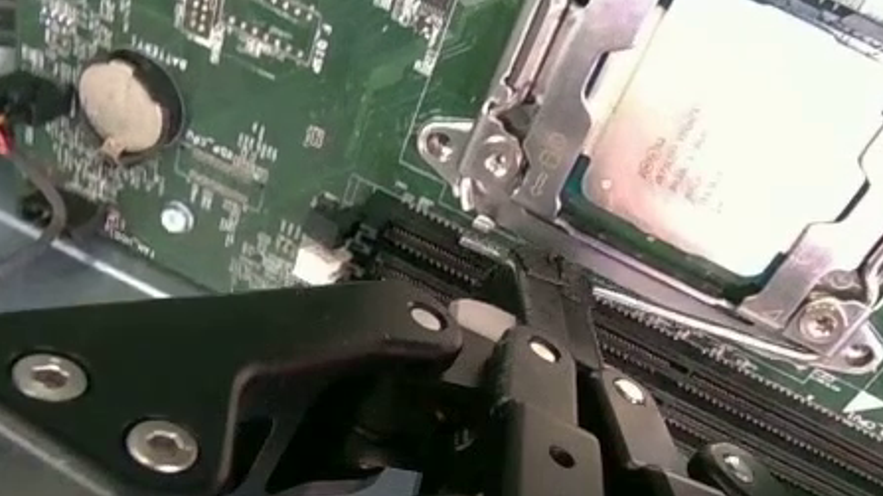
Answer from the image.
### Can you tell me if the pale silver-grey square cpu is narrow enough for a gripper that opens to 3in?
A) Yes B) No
A) Yes

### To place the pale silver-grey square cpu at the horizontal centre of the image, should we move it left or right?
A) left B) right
A) left

